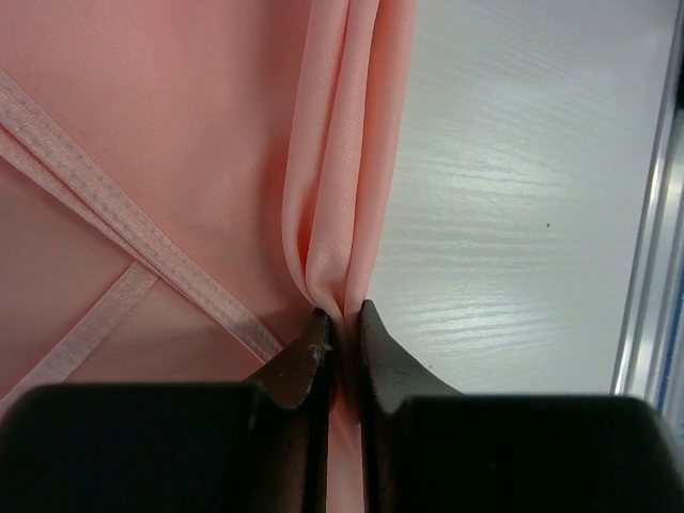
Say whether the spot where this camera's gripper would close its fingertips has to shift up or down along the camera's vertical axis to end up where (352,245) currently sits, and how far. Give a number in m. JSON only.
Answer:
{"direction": "up", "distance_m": 0.023}

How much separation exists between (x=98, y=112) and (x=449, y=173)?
127 mm

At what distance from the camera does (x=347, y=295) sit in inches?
5.11

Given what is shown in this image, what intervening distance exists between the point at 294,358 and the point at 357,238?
47 millimetres

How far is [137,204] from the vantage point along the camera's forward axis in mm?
118

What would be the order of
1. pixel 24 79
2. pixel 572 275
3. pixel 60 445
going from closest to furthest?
pixel 60 445, pixel 24 79, pixel 572 275

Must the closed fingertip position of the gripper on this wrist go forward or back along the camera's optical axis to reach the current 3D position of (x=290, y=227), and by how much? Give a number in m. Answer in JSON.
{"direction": "back", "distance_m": 0.025}

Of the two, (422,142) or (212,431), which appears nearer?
(212,431)

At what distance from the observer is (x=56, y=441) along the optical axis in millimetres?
33

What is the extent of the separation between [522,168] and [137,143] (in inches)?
6.47

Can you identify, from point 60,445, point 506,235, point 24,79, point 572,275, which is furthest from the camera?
point 572,275

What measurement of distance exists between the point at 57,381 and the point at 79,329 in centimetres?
1.5

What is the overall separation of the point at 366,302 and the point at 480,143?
91mm

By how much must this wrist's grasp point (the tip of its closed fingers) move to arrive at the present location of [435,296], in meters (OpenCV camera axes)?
(0.040, -0.002, 0.032)

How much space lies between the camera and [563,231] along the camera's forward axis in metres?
0.222

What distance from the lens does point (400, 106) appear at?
0.433 ft

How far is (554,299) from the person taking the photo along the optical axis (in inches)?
8.93

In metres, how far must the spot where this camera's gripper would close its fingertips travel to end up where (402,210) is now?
0.047

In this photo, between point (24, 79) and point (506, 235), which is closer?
point (24, 79)

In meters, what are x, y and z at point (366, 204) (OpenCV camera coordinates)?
(0.006, -0.017, 0.130)

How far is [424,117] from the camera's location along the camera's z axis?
0.165m

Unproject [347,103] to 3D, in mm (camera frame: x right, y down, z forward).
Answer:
(0, -45, 121)

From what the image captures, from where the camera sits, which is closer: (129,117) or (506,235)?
(129,117)

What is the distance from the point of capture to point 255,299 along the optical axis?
0.139 metres

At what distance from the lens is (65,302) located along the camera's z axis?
4.42 inches

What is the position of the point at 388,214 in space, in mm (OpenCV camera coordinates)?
(16, -17, 162)

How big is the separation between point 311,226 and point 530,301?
0.468 ft
